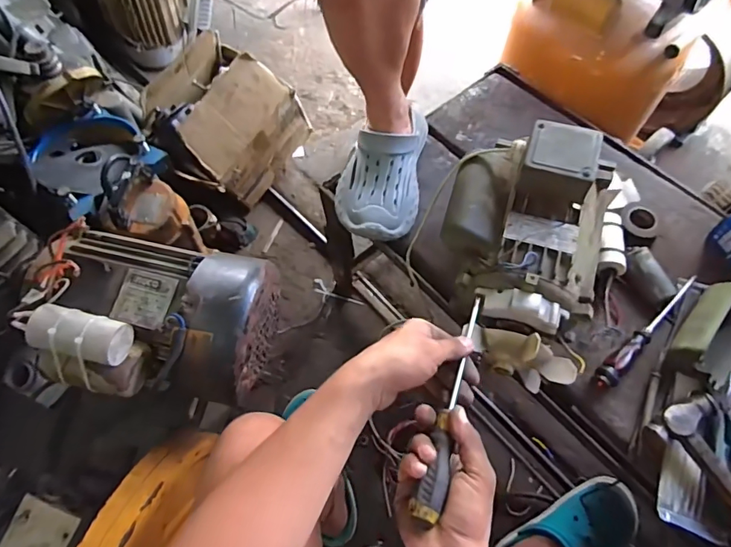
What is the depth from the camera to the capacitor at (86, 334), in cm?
53.3
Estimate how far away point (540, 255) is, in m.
0.506
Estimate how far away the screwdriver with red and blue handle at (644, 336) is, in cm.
65.4
